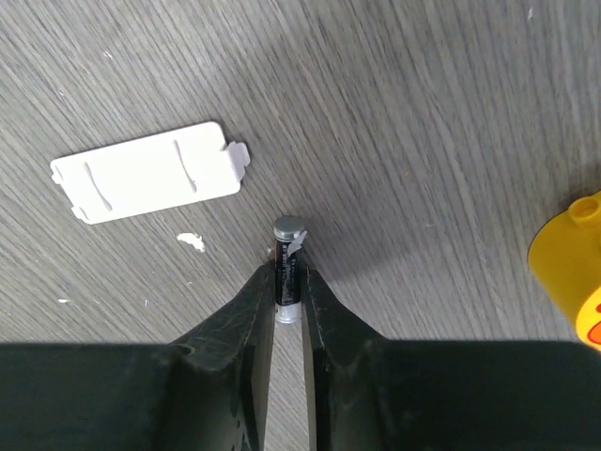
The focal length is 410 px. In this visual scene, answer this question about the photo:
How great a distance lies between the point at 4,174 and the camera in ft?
0.419

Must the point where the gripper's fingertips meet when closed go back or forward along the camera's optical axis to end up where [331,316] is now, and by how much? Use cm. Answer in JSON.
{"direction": "back", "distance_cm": 5.5}

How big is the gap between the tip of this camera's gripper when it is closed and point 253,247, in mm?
16

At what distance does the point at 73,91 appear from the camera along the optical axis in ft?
0.373

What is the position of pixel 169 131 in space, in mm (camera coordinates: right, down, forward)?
(-39, -28, 120)

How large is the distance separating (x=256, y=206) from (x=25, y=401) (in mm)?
106

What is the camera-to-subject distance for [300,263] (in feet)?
0.467

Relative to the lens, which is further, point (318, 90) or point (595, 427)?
point (318, 90)

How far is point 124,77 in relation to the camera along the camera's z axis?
11.2 centimetres

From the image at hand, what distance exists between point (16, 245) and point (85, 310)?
36 millimetres

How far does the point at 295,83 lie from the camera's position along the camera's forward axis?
0.371ft

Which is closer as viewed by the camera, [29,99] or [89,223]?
[29,99]

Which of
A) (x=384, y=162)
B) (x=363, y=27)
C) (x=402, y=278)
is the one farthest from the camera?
(x=402, y=278)

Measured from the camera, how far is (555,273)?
13.1 cm

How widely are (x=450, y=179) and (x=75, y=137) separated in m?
0.117

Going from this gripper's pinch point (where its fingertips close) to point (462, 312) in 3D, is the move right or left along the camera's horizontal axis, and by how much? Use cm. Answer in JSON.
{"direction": "right", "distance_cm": 7.0}

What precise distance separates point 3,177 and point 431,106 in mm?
135

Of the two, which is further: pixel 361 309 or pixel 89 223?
pixel 361 309

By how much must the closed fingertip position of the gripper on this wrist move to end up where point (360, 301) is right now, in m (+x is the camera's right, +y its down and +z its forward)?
(0.028, 0.012, 0.009)

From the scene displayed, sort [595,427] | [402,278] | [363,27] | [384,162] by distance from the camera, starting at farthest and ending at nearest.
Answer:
1. [402,278]
2. [384,162]
3. [363,27]
4. [595,427]

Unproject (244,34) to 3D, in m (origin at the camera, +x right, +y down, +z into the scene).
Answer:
(-0.015, -0.050, 0.106)

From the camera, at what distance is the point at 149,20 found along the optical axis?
104 millimetres

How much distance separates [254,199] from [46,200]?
0.227 feet

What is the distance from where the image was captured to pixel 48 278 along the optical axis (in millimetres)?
152

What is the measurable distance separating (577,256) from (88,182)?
6.06 inches

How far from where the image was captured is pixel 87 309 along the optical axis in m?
0.161

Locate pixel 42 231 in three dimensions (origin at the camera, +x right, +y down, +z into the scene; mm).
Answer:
(-90, 2, 140)
